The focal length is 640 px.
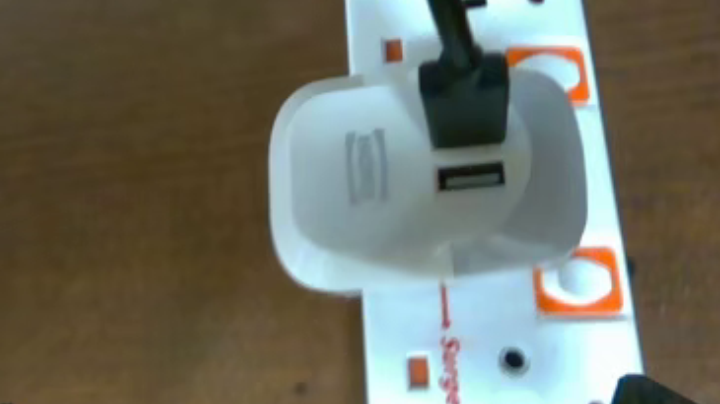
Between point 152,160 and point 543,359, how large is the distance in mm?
143

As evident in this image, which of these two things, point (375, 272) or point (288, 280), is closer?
point (375, 272)

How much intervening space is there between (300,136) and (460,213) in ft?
0.13

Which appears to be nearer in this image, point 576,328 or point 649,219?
point 576,328

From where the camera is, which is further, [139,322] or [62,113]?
[62,113]

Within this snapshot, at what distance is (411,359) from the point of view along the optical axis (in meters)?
0.17

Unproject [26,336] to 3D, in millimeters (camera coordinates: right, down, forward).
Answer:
(-116, 47, 215)

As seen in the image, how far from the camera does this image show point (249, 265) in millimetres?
207

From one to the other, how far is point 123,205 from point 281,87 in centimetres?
6.9

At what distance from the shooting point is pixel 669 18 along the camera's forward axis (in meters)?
0.20

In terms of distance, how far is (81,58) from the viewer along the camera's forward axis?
238 mm

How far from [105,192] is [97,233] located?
0.049ft

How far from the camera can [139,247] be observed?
215mm

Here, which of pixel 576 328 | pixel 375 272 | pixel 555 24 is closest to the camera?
pixel 375 272

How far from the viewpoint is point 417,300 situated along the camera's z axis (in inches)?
6.63

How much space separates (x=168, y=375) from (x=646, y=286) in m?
0.14

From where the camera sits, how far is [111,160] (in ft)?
0.74

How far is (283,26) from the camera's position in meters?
0.23

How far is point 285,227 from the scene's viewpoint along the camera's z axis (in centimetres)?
14.7

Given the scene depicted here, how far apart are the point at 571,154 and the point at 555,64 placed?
0.05 metres

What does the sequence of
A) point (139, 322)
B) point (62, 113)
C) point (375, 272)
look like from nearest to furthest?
point (375, 272)
point (139, 322)
point (62, 113)

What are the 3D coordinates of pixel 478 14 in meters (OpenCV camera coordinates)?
(0.034, -0.054, 0.185)

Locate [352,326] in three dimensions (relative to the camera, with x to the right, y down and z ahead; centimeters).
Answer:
(-0.3, 3.7, 19.7)
